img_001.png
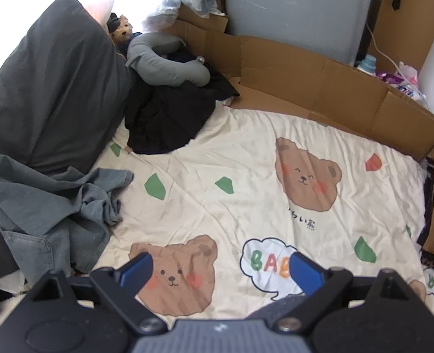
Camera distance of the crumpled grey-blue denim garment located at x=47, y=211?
Approximately 0.429 meters.
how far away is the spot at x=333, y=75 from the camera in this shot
Approximately 0.584 meters.
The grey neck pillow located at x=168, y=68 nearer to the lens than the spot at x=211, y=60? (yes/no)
Yes.
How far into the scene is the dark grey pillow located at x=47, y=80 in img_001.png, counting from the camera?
Approximately 0.440 meters.
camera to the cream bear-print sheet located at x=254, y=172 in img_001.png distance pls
Approximately 0.592 meters.
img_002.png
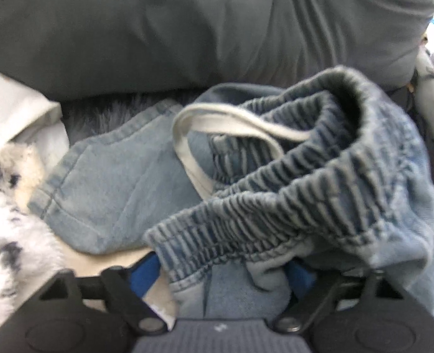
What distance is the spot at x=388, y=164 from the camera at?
Approximately 0.068 meters.
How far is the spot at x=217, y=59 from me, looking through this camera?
Approximately 0.220 meters.
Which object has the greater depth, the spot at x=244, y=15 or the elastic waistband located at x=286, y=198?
The spot at x=244, y=15.
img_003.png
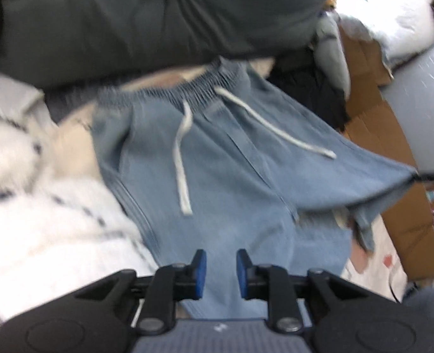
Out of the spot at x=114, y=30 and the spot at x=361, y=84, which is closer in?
The spot at x=114, y=30.
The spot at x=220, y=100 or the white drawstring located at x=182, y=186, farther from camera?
The spot at x=220, y=100.
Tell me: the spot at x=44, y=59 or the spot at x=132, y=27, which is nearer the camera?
The spot at x=44, y=59.
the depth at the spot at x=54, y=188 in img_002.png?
Approximately 0.155 meters.
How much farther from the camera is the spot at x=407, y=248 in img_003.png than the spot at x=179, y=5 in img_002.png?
0.534 meters.
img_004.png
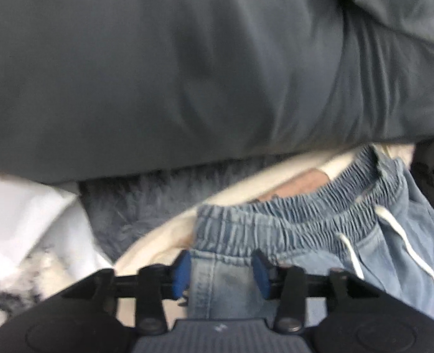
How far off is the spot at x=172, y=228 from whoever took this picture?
Approximately 0.186 meters.
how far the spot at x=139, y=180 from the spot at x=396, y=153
Approximately 0.332 meters.
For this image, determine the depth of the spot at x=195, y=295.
Approximately 0.150 meters.
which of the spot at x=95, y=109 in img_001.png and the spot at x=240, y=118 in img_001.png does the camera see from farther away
The spot at x=240, y=118 in img_001.png.
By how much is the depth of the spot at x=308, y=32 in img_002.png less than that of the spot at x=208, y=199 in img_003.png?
0.130 meters.
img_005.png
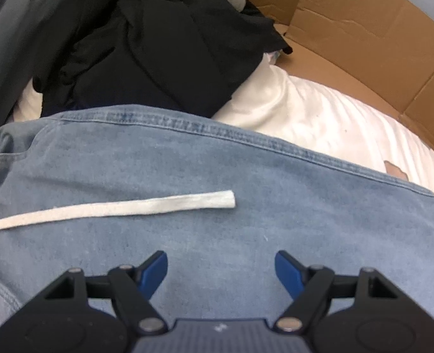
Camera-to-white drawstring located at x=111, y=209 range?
Approximately 0.182 meters.
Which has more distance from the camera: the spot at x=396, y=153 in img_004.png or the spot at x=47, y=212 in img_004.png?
The spot at x=396, y=153 in img_004.png.
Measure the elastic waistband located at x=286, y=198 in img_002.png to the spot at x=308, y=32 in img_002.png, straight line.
Approximately 0.266 meters.
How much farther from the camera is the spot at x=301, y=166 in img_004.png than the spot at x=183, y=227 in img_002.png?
0.111 meters.
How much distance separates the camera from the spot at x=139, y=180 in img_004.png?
Approximately 0.217 meters.
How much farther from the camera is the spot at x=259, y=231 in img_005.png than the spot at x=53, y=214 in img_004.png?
0.046 meters.
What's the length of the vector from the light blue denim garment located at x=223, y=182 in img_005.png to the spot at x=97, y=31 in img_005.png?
Approximately 0.229 meters.
